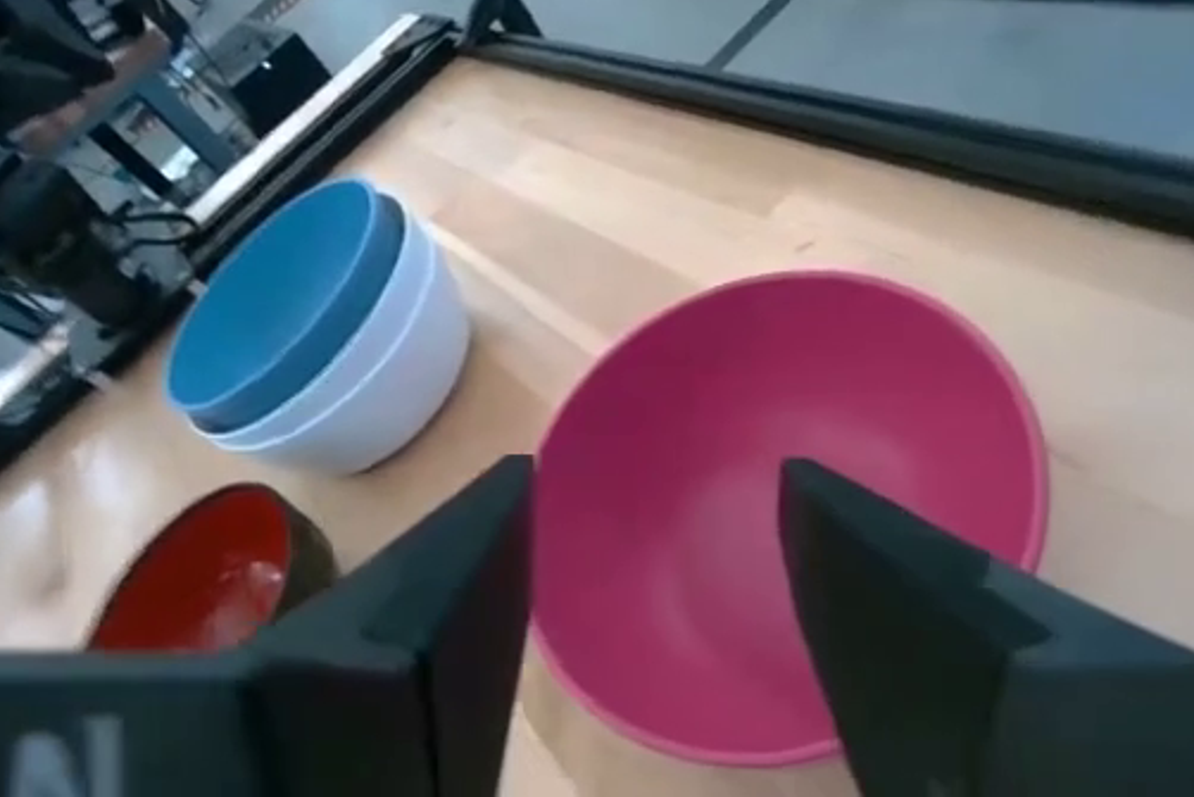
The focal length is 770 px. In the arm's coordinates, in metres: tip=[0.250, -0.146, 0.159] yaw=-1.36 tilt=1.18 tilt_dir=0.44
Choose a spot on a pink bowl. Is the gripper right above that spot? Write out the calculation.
Pink bowl: pixel (814, 365)
Spot straight below the gripper: (912, 792)
Gap right in the image ≈ 0.009 m (as if seen from straight overhead; perspective puts the point's pixel left of the landing spot)
Gap up in the image ≈ 0.120 m
Image right, in the arm's axes = (cos(yaw), sin(yaw)) = (cos(-1.36), sin(-1.36)) = (0.209, -0.978)
Image up, in the arm's axes = (-sin(yaw), cos(yaw)) = (0.978, 0.209)
Move = gap right · image right + gap up · image up = 0.009 · (0.209, -0.978) + 0.120 · (0.978, 0.209) = (0.119, 0.016) m
Target = tip + move = (0.250, -0.146) + (0.119, 0.016) = (0.369, -0.130) m
Length of the move = √(0.119² + 0.016²) = 0.120 m
Lined up (within 0.02 m)? 0.120 ≥ 0.02, so no
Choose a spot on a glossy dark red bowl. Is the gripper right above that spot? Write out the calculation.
Glossy dark red bowl: pixel (236, 560)
Spot straight below the gripper: (912, 792)
Gap right in the image ≈ -0.264 m
Gap up in the image ≈ 0.117 m
Image right, in the arm's axes = (cos(yaw), sin(yaw)) = (cos(-1.36), sin(-1.36)) = (0.209, -0.978)
Image up, in the arm's axes = (-sin(yaw), cos(yaw)) = (0.978, 0.209)
Move = gap right · image right + gap up · image up = -0.264 · (0.209, -0.978) + 0.117 · (0.978, 0.209) = (0.059, 0.283) m
Target = tip + move = (0.250, -0.146) + (0.059, 0.283) = (0.309, 0.137) m
Length of the move = √(0.059² + 0.283²) = 0.289 m
Lined up (within 0.02 m)? 0.289 ≥ 0.02, so no
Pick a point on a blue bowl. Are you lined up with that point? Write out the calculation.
Blue bowl: pixel (296, 286)
Spot straight below the gripper: (912, 792)
Gap right in the image ≈ -0.250 m
Gap up in the image ≈ 0.269 m
Image right, in the arm's axes = (cos(yaw), sin(yaw)) = (cos(-1.36), sin(-1.36)) = (0.209, -0.978)
Image up, in the arm's axes = (-sin(yaw), cos(yaw)) = (0.978, 0.209)
Move = gap right · image right + gap up · image up = -0.250 · (0.209, -0.978) + 0.269 · (0.978, 0.209) = (0.211, 0.301) m
Target = tip + move = (0.250, -0.146) + (0.211, 0.301) = (0.461, 0.155) m
Length of the move = √(0.211² + 0.301²) = 0.368 m
Lined up (within 0.02 m)? 0.368 ≥ 0.02, so no
